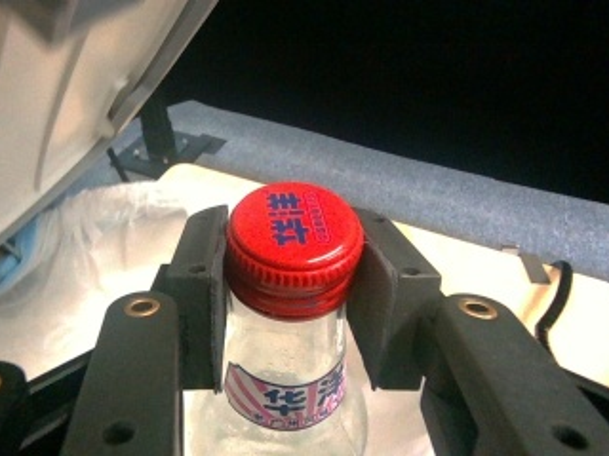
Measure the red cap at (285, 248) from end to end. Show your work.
Real size ~ 2.8 cm
Endpoints: (229, 229), (353, 271)
Size in pixels = sqrt((353 - 229)**2 + (271 - 229)**2) = 131 px
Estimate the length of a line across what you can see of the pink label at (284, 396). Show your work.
Real size ~ 3.0 cm
Endpoints: (229, 397), (343, 395)
Size in pixels = sqrt((343 - 229)**2 + (397 - 395)**2) = 114 px
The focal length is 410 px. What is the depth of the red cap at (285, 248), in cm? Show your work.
Distance from the camera = focal length * real size / size in pixels = 410 * 2.8 / 131 = 8.8 cm
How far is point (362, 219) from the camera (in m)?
0.101
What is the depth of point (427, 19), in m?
1.064
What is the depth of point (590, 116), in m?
1.043
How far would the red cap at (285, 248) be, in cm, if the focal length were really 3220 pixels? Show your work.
Distance from the camera = focal length * real size / size in pixels = 3220 * 2.8 / 131 = 68.8 cm
